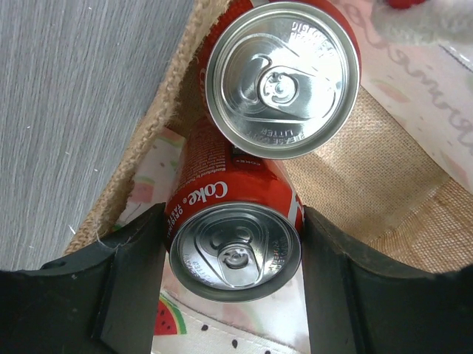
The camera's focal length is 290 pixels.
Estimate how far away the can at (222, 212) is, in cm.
11.9
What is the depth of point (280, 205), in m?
0.11
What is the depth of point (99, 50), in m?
0.21
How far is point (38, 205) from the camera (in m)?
0.28
